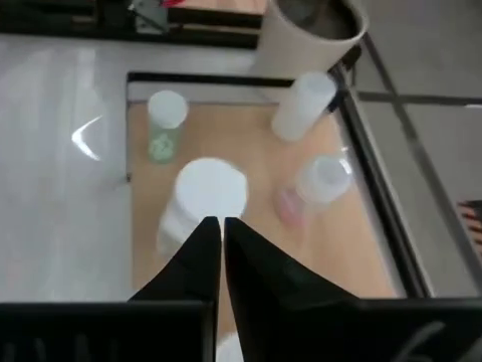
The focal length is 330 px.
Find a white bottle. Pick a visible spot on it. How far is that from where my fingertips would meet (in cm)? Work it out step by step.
Where the fingertips would meet: at (228, 235), depth ≈ 10.9 cm
White bottle: at (304, 101), depth ≈ 26.1 cm
Forward = object depth − fingertip depth = 26.1 − 10.9 = 15.2 cm
Right of the fingertips ≈ 7.6 cm
Down from the fingertips ≈ -8.1 cm
Distance = √(forward² + right² + down²) = √(15.2² + 7.6² + (-8.1)²) = 18.8 cm
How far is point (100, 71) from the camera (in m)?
0.498
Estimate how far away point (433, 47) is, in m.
2.116
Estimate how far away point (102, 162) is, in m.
0.427
